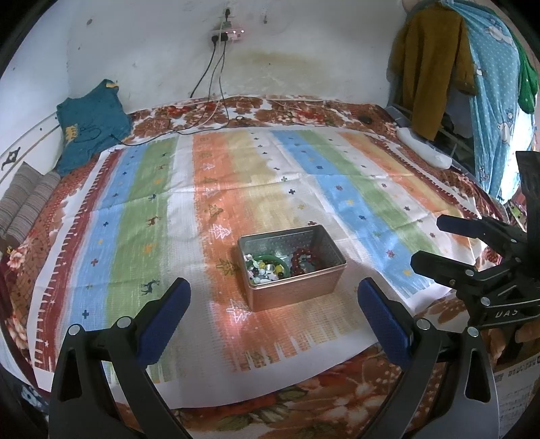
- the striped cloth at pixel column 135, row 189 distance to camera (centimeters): 45.7
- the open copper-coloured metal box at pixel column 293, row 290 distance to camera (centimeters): 26.8
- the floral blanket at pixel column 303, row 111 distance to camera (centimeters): 99.4
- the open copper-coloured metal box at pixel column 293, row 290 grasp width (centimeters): 11.4
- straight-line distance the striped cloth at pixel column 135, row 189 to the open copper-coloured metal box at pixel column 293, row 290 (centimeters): 47.3
